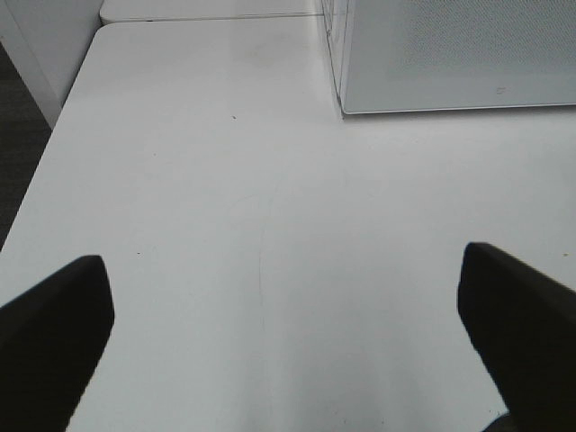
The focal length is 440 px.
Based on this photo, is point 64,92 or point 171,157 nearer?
point 171,157

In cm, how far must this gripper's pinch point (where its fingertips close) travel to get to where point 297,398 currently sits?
23.6

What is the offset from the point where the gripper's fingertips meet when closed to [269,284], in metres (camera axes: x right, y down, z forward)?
(-0.015, 0.046, 0.268)

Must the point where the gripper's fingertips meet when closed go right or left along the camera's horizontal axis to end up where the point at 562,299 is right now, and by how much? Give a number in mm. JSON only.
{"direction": "right", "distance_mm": 56}

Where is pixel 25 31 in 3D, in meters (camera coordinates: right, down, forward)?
(-0.287, -0.182, 0.494)

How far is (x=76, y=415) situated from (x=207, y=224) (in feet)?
0.61

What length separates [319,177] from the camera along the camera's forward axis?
47.1cm

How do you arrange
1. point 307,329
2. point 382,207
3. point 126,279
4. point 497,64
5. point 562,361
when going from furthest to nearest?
point 497,64 → point 382,207 → point 126,279 → point 307,329 → point 562,361

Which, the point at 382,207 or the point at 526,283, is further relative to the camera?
the point at 382,207

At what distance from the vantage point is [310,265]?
1.312 feet

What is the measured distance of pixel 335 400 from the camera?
325 millimetres

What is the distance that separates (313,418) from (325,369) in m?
0.04

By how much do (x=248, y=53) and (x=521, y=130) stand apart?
0.36 metres

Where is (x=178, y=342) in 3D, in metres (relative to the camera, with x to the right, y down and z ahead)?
(-0.086, 0.117, 0.357)

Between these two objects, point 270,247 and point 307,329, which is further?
point 270,247

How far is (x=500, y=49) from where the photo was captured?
45.9 cm

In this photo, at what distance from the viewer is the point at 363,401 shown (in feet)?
1.06

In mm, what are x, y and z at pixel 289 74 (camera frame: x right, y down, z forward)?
(4, -163, 595)

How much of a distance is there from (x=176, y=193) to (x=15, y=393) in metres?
0.39

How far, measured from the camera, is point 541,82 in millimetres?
493

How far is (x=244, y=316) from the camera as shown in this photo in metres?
0.37

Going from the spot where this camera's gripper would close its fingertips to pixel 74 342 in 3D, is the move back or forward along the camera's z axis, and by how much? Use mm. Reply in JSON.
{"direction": "back", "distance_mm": 20}

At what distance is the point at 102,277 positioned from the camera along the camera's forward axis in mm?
117

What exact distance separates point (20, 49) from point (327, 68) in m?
0.37

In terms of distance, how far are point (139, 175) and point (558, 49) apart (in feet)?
1.50

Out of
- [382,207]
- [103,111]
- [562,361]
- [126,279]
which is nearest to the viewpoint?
[562,361]

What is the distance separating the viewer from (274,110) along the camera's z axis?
0.55 meters
